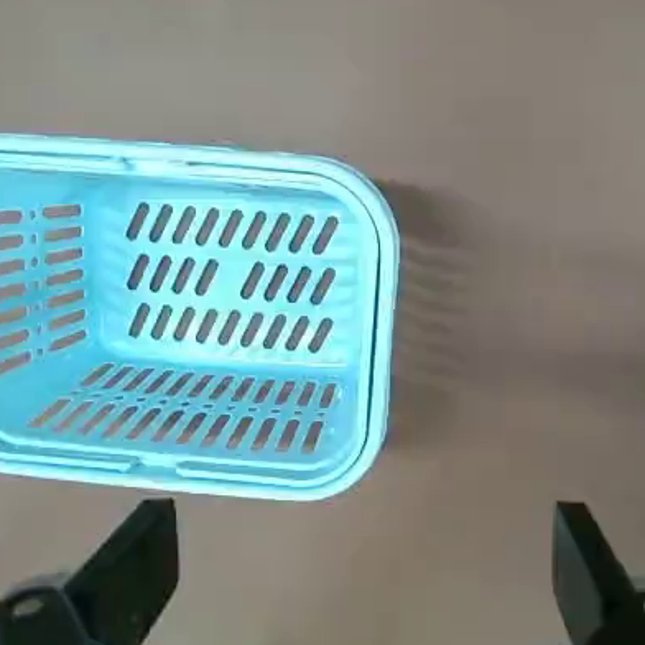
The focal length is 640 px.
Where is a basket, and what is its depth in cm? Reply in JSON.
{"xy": [369, 231], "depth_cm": 40.4}
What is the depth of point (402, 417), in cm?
62.0
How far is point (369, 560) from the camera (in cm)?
65.7
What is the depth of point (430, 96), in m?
0.554
